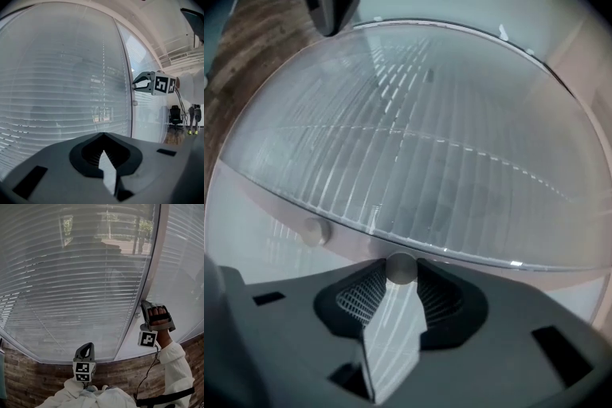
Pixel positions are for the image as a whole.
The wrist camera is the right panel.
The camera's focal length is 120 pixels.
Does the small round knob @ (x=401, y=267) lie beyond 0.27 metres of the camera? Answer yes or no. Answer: No
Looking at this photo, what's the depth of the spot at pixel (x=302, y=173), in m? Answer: Approx. 0.162 metres
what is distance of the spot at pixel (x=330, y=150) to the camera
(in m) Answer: Approx. 0.168 metres
